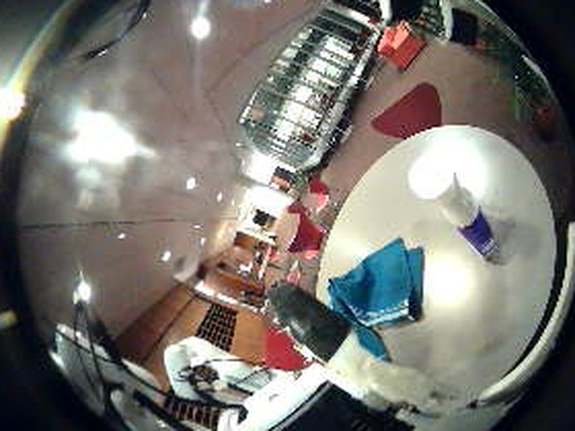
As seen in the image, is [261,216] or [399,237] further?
[261,216]

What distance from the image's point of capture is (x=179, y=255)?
3.336 meters

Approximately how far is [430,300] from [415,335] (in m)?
0.088

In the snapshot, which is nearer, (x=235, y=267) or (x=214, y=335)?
(x=214, y=335)

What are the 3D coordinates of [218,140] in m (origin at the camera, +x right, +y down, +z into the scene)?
(-1.654, -1.778, 3.363)

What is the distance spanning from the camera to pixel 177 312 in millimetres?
2648

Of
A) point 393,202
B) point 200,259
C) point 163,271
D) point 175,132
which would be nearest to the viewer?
point 393,202

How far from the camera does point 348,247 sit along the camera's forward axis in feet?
2.214

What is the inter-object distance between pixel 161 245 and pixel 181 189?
1.176 meters

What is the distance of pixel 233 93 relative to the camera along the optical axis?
2924 mm

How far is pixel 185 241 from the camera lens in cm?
347.1

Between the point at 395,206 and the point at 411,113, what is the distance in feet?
2.037

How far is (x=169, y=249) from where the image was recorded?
2879 mm

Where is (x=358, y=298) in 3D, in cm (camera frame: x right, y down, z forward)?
(19.9, 23.9, 38.6)

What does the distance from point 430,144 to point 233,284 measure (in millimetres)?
5374

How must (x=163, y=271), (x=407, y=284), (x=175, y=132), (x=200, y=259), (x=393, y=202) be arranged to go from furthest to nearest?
(x=200, y=259)
(x=163, y=271)
(x=175, y=132)
(x=393, y=202)
(x=407, y=284)

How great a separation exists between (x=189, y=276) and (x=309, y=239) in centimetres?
421.1

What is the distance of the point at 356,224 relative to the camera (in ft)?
2.241

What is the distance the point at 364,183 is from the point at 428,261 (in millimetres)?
547

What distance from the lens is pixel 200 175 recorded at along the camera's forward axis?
3.228 m

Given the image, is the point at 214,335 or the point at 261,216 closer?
the point at 214,335

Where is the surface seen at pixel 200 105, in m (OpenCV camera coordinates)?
(-1.591, -1.958, 2.228)

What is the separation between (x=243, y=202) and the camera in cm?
571.5
